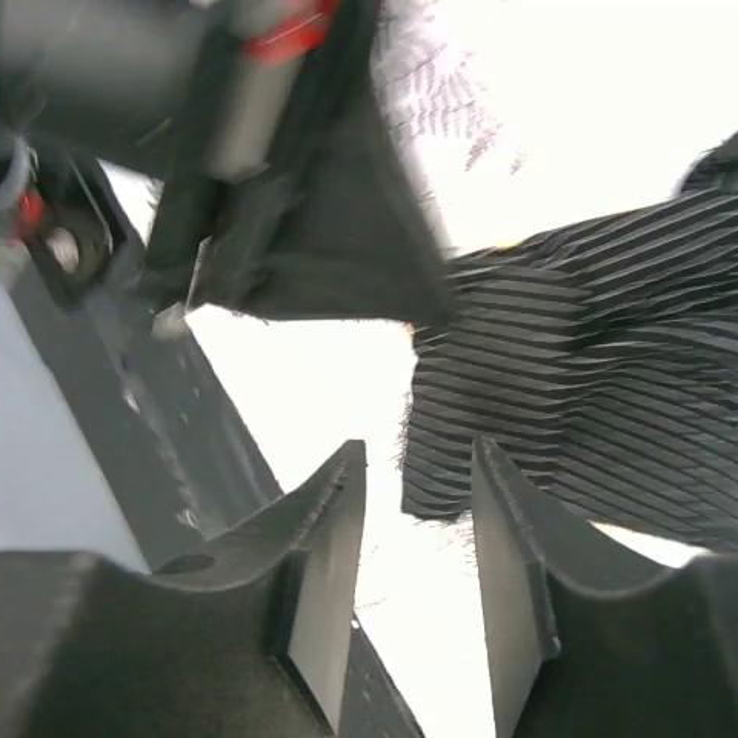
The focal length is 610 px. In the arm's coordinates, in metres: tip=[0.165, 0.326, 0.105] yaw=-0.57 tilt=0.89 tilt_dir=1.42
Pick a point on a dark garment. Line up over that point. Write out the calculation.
Dark garment: at (646, 354)
Where the gripper would land: (499, 420)
Offset right in the picture ~ 0.045 m
Offset up in the picture ~ 0.023 m
Picture right, in the arm's axes = (cos(yaw), sin(yaw)) = (cos(-0.57), sin(-0.57)) = (0.842, -0.540)
Picture up, in the arm's axes = (-sin(yaw), cos(yaw)) = (0.540, 0.842)
Move = offset right * picture right + offset up * picture up = 0.045 * (0.842, -0.540) + 0.023 * (0.540, 0.842) = (0.050, -0.005) m
New position = tip + move = (0.165, 0.326) + (0.050, -0.005) = (0.215, 0.321) m
Length of the move = sqrt(0.050**2 + (-0.005)**2) = 0.050 m
Lined up before the move (within 0.02 m)? 0.050 >= 0.02, so no
